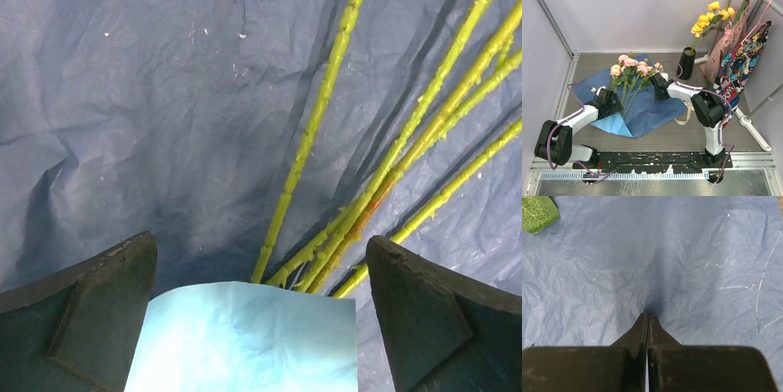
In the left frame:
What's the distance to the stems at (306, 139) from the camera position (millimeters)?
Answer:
roughly 154mm
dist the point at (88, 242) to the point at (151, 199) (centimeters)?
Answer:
roughly 3.3cm
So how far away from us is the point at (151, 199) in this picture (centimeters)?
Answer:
roughly 15.1cm
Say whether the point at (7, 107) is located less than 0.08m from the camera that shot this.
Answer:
no
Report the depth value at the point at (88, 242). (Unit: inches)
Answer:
roughly 6.0in
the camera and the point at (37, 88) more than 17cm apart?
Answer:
no
